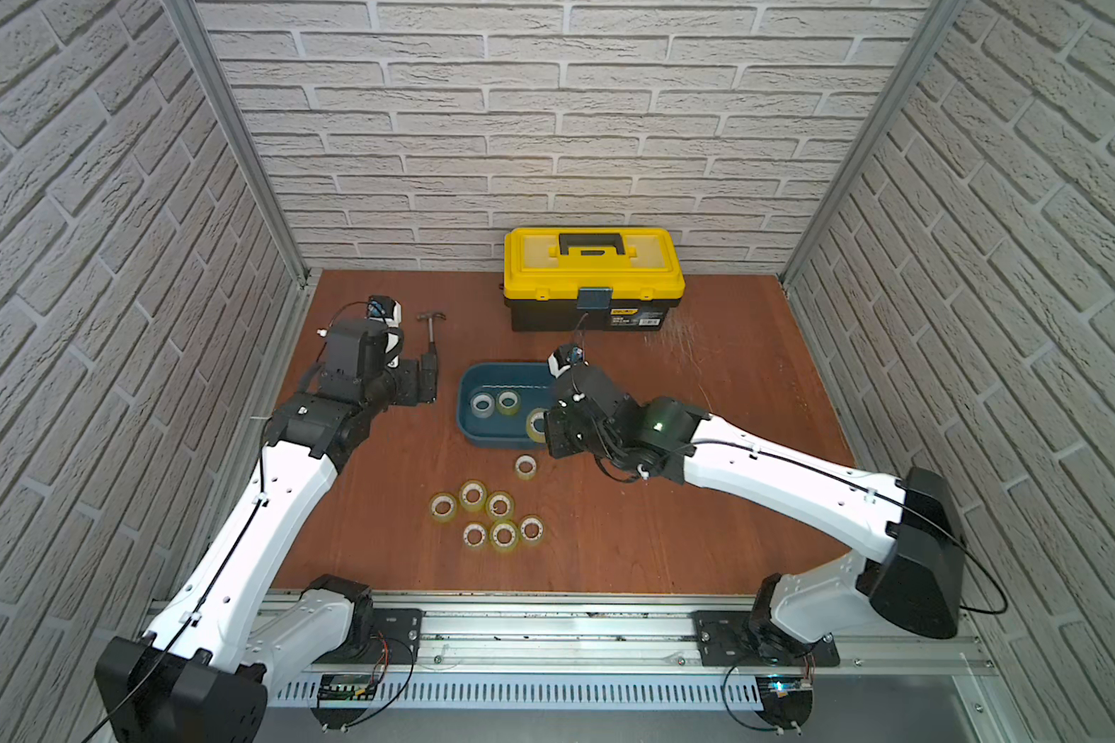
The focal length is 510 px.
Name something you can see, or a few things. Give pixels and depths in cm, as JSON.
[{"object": "yellow tape roll seven", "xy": [473, 534], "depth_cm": 84.6}, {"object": "yellow tape roll two", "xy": [442, 507], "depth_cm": 87.9}, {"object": "yellow tape roll three", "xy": [473, 494], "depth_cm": 89.0}, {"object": "grey claw hammer", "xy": [431, 318], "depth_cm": 113.8}, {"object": "yellow black toolbox", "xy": [555, 278], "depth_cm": 100.7}]
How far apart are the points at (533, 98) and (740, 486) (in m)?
0.744
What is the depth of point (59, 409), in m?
0.610
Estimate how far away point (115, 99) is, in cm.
68.5
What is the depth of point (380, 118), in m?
0.972
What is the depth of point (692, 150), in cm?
102.1
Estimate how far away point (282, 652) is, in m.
0.506
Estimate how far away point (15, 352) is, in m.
0.551
